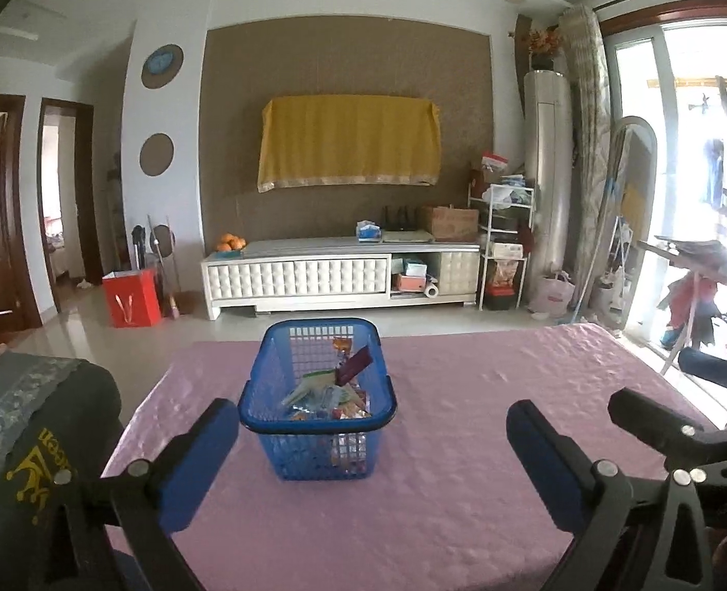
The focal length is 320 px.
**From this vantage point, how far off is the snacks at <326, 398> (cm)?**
41 cm

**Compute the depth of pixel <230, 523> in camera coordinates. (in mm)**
276 mm

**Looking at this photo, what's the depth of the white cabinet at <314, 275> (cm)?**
176 cm

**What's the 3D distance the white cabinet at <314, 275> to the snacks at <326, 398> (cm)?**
139 cm

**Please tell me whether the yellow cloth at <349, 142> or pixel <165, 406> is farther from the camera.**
the yellow cloth at <349, 142>

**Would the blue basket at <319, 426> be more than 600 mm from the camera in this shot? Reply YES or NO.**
NO

